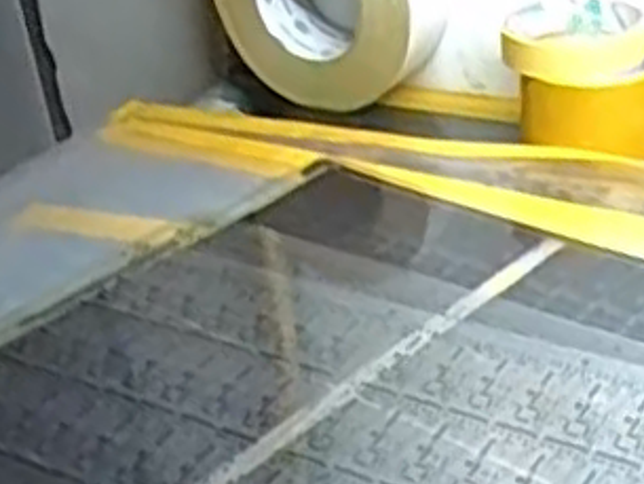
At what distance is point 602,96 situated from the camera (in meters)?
0.701

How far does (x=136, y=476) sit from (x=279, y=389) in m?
0.077

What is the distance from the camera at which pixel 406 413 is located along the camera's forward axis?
51.1 cm

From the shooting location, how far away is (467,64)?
826 millimetres

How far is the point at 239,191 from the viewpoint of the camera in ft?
2.417

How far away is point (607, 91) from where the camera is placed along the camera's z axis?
70.0 cm

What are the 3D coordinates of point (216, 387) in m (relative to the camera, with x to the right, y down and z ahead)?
(-0.046, 0.064, 0.546)

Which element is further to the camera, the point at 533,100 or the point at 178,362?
the point at 533,100

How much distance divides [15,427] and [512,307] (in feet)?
0.745

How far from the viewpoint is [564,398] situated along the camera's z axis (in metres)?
0.505

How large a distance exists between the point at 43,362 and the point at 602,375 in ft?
0.835

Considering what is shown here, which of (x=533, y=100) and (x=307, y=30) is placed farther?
(x=307, y=30)

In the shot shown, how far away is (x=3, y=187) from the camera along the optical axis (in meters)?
0.759

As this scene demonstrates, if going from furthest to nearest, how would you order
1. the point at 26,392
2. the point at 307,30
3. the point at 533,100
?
the point at 307,30, the point at 533,100, the point at 26,392

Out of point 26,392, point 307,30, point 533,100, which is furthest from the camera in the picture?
point 307,30

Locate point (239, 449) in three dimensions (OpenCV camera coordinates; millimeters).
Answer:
(-33, 84, 506)

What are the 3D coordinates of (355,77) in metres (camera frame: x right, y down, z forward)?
(0.023, -0.107, 0.823)

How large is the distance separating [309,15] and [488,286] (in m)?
0.316

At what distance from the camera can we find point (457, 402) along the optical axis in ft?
1.684

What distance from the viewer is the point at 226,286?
0.624m

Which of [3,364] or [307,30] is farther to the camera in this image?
[307,30]

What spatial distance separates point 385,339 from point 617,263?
0.415 feet

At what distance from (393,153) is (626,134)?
5.47 inches
